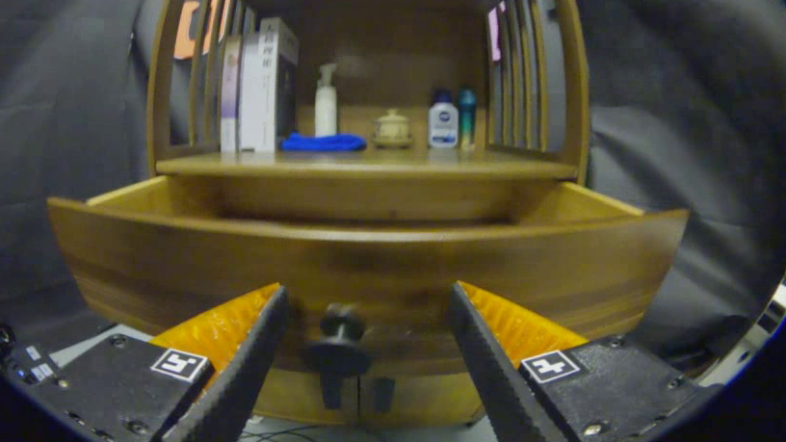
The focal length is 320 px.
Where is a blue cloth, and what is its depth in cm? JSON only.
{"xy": [323, 143], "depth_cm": 53.1}
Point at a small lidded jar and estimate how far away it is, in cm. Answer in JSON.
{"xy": [391, 128], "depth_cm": 59.6}
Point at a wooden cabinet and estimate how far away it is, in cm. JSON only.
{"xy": [366, 58], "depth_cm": 64.8}
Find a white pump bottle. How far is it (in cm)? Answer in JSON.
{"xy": [326, 101], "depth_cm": 61.7}
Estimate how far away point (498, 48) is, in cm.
58.0
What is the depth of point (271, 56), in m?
0.484
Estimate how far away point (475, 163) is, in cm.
39.0
